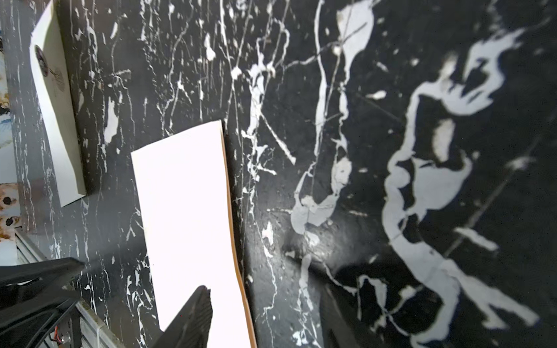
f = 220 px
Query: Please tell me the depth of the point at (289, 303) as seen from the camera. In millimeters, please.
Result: About 115 millimeters
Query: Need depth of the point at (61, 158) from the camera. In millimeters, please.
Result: About 268 millimeters
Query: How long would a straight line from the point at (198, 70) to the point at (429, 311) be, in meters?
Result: About 0.154 meters
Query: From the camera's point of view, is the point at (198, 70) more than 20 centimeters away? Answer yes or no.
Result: No
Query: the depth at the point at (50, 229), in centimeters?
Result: About 34.0 centimeters
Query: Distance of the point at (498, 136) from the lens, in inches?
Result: About 2.8 inches
